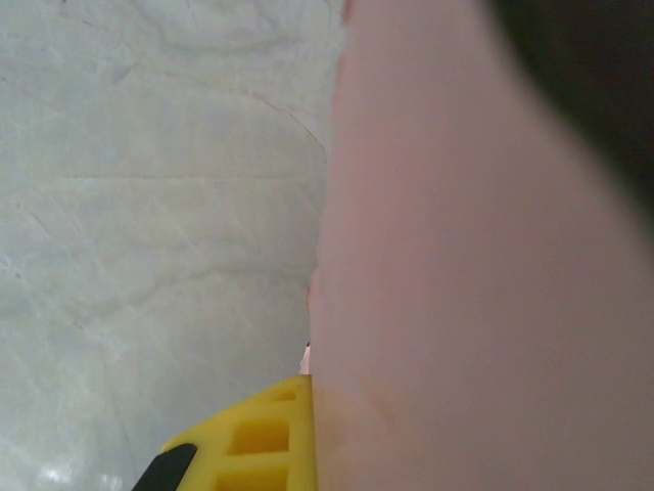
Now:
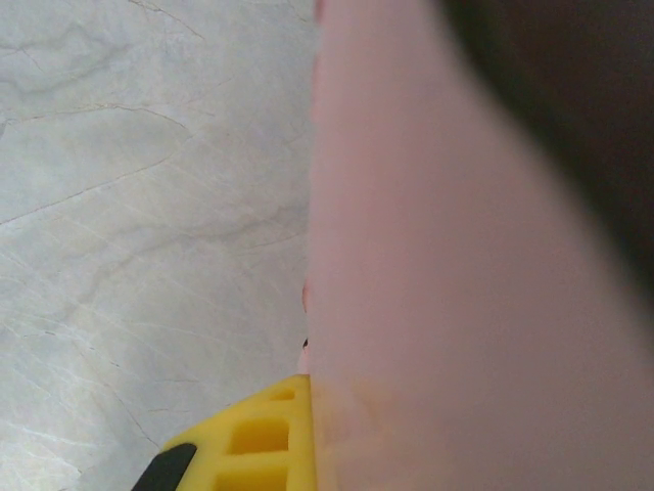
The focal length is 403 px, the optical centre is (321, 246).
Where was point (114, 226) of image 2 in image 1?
[204, 229]
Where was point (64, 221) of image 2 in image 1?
[150, 201]
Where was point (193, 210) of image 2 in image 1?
[298, 244]
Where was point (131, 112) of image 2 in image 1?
[273, 110]
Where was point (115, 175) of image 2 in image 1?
[229, 172]
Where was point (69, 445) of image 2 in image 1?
[41, 473]
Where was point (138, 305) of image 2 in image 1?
[194, 330]
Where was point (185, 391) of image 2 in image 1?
hidden
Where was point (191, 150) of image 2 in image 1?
[321, 178]
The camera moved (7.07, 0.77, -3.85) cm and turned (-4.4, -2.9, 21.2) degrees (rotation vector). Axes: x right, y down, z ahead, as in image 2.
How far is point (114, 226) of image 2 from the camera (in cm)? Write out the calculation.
Match in image 1: (204, 229)
Lens distortion: small
Without the rotation = (204, 229) rotated by (4.4, 2.9, -21.2) degrees = (221, 238)
Disparity in x = 221 − 114 = 107 px
Pixels from centre = 221 − 321 = -100 px
Depth = (focal length × move right − pixels from centre × move ahead) ÷ disparity = (403 × 7.07 − (-100) × (-3.85)) ÷ 107 = (2849.21 − 385) ÷ 107 = 2464.21 ÷ 107 = 23.0 cm
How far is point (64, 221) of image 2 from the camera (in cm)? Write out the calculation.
Match in image 1: (150, 201)
Lens distortion: small
Without the rotation = (150, 201) rotated by (4.4, 2.9, -21.2) degrees = (162, 232)
Disparity in x = 162 − 64 = 98 px
Pixels from centre = 162 − 321 = -159 px
Depth = (focal length × move right − pixels from centre × move ahead) ÷ disparity = (403 × 7.07 − (-159) × (-3.85)) ÷ 98 = (2849.21 − 612.15) ÷ 98 = 2237.06 ÷ 98 = 22.8 cm
